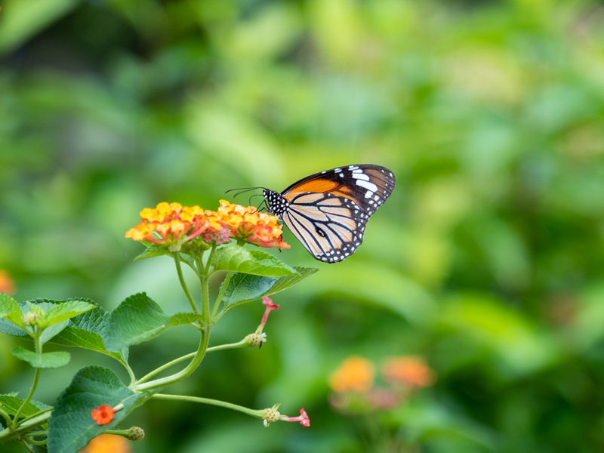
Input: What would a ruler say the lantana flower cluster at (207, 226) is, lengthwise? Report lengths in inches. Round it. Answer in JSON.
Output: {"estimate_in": 2}
